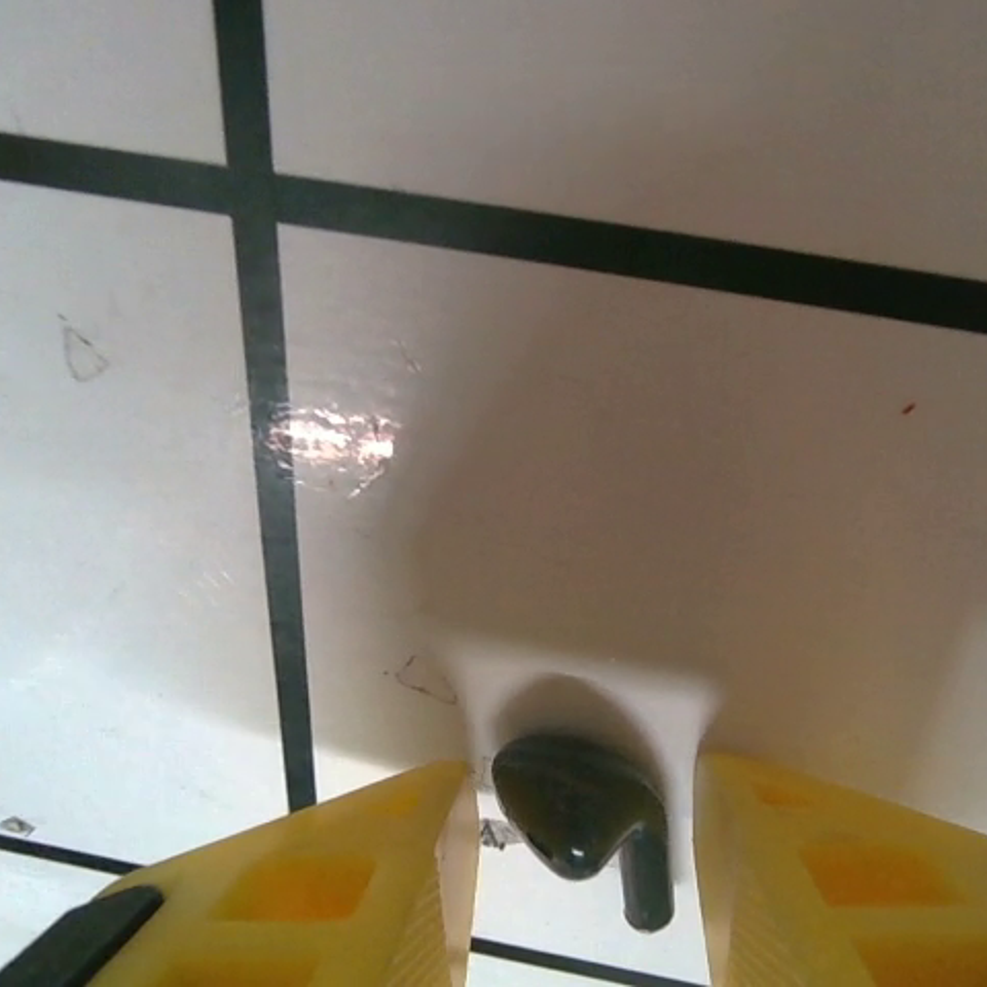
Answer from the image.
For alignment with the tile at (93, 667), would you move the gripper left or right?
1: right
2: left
2
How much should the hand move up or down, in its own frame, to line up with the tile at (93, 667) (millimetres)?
11 mm up
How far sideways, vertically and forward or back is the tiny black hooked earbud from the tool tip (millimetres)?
1 mm left / 7 mm up / 6 mm back
